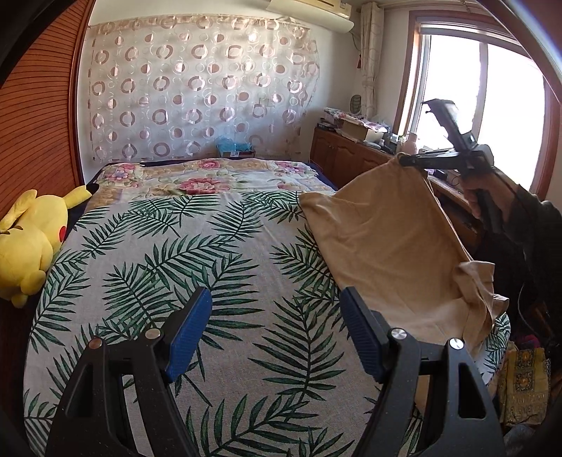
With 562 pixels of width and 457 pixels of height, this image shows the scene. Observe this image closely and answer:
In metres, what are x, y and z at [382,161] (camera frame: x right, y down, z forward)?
(0.800, -0.558, 1.423)

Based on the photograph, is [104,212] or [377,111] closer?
[104,212]

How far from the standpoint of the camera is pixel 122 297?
16.8cm

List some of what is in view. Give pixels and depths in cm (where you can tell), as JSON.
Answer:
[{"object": "tan garment", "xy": [383, 229]}, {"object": "bed", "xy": [211, 253], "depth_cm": 24.3}]

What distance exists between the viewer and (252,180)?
115.8cm

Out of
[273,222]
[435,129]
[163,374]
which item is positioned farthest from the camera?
[435,129]

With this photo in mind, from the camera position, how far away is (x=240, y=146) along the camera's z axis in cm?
184.8

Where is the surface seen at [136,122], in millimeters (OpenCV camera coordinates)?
(-1222, -999, 1425)

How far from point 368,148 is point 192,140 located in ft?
5.001

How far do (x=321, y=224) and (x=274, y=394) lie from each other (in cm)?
23.5

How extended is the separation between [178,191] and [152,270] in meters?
0.805

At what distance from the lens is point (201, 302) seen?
0.317ft

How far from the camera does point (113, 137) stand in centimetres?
139.9

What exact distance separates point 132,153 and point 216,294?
2.014 meters

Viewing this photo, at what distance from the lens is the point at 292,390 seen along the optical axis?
5.20 inches

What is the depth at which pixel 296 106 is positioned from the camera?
1862mm

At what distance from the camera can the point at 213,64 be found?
1398 millimetres

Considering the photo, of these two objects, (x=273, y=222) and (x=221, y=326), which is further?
(x=273, y=222)
